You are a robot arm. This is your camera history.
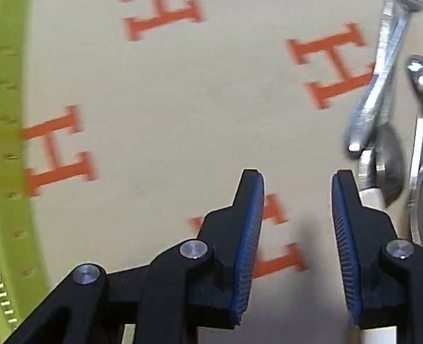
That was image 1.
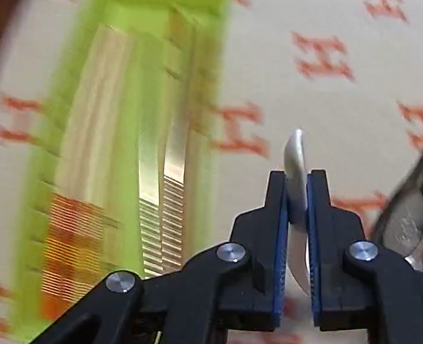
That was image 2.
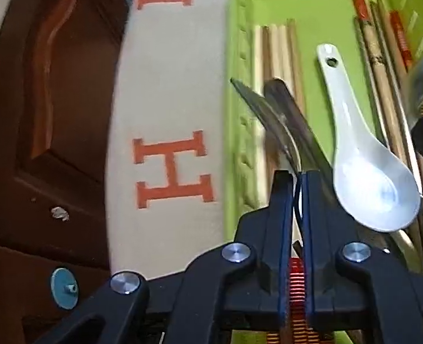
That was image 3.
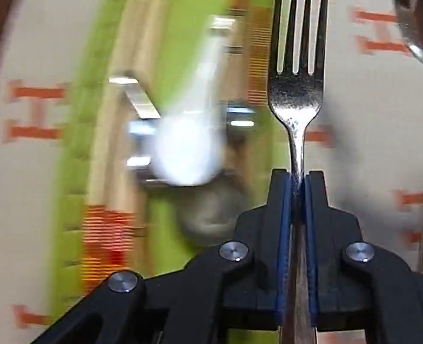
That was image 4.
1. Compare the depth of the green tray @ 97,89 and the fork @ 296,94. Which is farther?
The green tray.
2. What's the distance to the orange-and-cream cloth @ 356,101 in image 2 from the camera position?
About 28.6 centimeters.
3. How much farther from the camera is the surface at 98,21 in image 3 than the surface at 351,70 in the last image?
19.8 centimeters.
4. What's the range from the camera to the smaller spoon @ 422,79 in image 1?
About 18.4 centimeters.
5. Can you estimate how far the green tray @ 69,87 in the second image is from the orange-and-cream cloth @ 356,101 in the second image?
About 23.3 centimeters.
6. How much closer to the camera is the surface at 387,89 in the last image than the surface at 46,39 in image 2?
5.2 centimeters.
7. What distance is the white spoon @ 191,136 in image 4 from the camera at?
About 21.1 centimeters.
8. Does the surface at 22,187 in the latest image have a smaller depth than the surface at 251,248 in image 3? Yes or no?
No.
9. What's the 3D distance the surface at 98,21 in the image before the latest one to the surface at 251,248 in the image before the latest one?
About 44.1 centimeters.
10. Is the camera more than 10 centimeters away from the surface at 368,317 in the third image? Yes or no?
No.
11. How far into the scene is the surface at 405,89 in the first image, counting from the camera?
About 18.6 centimeters.
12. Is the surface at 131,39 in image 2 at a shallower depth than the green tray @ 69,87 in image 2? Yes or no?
No.
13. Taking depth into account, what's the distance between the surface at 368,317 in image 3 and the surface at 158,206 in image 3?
About 15.3 centimeters.
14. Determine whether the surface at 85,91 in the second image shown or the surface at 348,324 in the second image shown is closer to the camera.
The surface at 348,324 in the second image shown.
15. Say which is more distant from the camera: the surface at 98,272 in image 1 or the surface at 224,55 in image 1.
The surface at 224,55 in image 1.
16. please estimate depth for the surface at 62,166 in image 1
About 19.7 centimeters.
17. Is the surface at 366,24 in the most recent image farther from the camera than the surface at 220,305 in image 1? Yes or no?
Yes.
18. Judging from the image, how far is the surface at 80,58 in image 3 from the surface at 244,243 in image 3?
About 37.0 centimeters.
